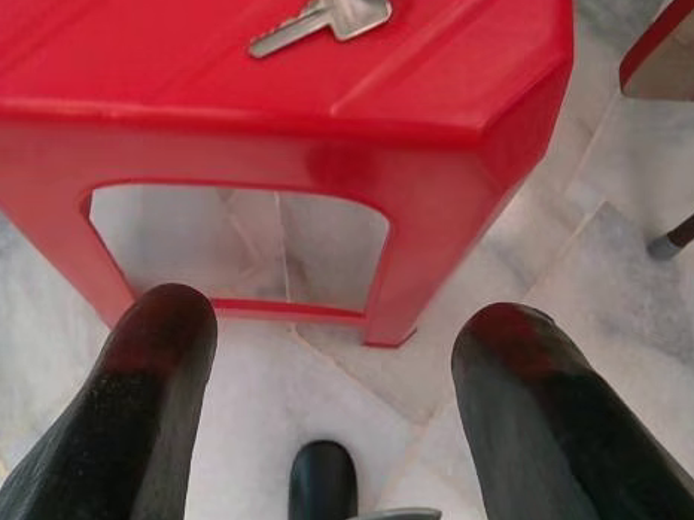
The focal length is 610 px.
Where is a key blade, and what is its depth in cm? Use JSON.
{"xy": [313, 18], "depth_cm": 23.0}
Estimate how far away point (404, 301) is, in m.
0.45
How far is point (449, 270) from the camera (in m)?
0.38
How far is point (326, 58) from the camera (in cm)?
23.0
